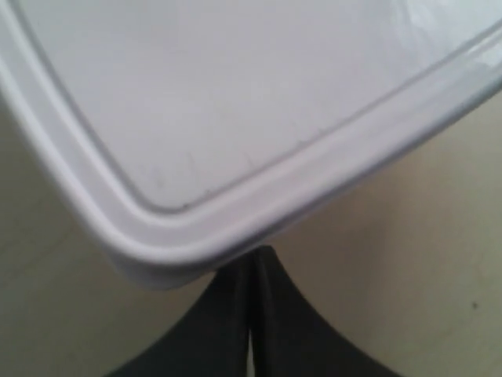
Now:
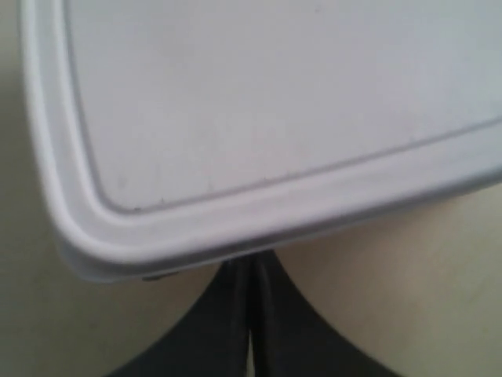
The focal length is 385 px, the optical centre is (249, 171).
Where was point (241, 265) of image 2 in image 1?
on the gripper
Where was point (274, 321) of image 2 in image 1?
on the gripper
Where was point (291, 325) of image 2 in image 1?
on the gripper
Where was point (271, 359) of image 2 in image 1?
on the gripper
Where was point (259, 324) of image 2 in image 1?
on the gripper
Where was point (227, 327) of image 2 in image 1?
on the gripper
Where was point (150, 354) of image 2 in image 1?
on the gripper
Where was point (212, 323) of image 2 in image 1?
on the gripper
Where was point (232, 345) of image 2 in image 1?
on the gripper
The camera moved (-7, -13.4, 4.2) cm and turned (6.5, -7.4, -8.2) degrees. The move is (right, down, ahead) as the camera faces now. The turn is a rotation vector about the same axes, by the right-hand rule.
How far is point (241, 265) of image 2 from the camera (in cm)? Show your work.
In image 1: it moves with the camera, so can't triangulate
Estimated depth ≈ 10.1 cm
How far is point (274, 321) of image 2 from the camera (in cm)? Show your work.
In image 1: it moves with the camera, so can't triangulate
Estimated depth ≈ 7.7 cm
